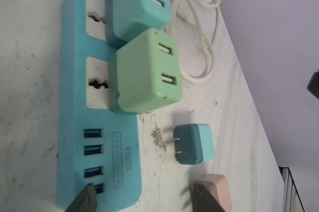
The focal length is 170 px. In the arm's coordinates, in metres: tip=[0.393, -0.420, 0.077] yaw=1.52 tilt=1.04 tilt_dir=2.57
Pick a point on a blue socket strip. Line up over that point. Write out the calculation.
Blue socket strip: at (97, 130)
Spot straight below the gripper: (119, 190)
Offset right in the image: about -0.020 m
Offset up in the image: about 0.035 m
Image right, in the arm's axes = (cos(yaw), sin(yaw)) = (cos(1.52), sin(1.52)) = (0.051, 0.999)
Image up, in the arm's axes = (-sin(yaw), cos(yaw)) = (-0.999, 0.051)
Move = offset right * image right + offset up * image up = -0.020 * (0.051, 0.999) + 0.035 * (-0.999, 0.051) = (-0.036, -0.018) m
Target = tip + move = (0.393, -0.420) + (-0.036, -0.018) = (0.357, -0.438) m
Length of the move = sqrt((-0.036)^2 + (-0.018)^2) = 0.040 m
Lined up before the move (within 0.02 m)? 0.040 >= 0.02, so no
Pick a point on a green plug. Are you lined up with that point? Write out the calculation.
Green plug: at (145, 72)
Spot straight below the gripper: (119, 190)
Offset right in the image: about -0.015 m (measured in the arm's xy plane; from this camera angle, the point appears right of the landing spot)
Offset up in the image: about 0.059 m
Image right, in the arm's axes = (cos(yaw), sin(yaw)) = (cos(1.52), sin(1.52)) = (0.051, 0.999)
Image up, in the arm's axes = (-sin(yaw), cos(yaw)) = (-0.999, 0.051)
Move = offset right * image right + offset up * image up = -0.015 * (0.051, 0.999) + 0.059 * (-0.999, 0.051) = (-0.060, -0.012) m
Target = tip + move = (0.393, -0.420) + (-0.060, -0.012) = (0.333, -0.432) m
Length of the move = sqrt((-0.060)^2 + (-0.012)^2) = 0.061 m
Lined up (within 0.02 m)? 0.061 >= 0.02, so no
